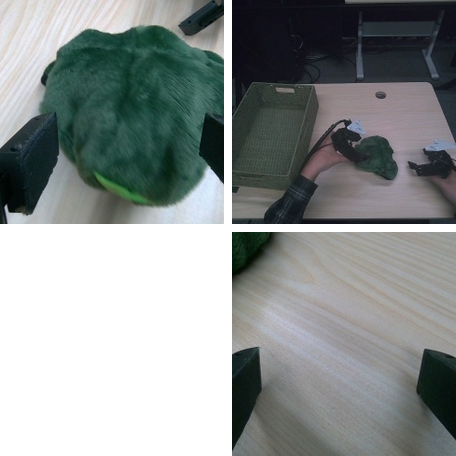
### Checking: how far is the surface at (335, 426) from my camera right now?
0.094 metres

### What is the distance between the camera and the surface at (429, 284)?
0.144 metres

### I'd like to know which is nearer the camera: the surface at (288, 429) or the surface at (263, 280).
The surface at (288, 429)

### What's the depth of the surface at (360, 425) in this frame?
0.096 metres

### Estimate the distance between the camera and the surface at (446, 308).
0.135 metres

